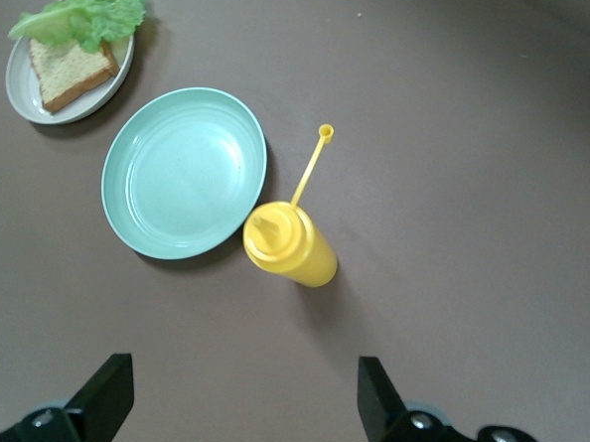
Alignment to the yellow squeeze bottle at pixel (x=284, y=242), two components please: lateral and vertical. Give it in cm. Format: JSON Positive means right and down.
Answer: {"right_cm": 1.8, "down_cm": -4.0}
What's the approach distance from the fingertips to the yellow squeeze bottle at pixel (x=284, y=242)? Give it in cm. Format: JSON
Answer: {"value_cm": 7.6}
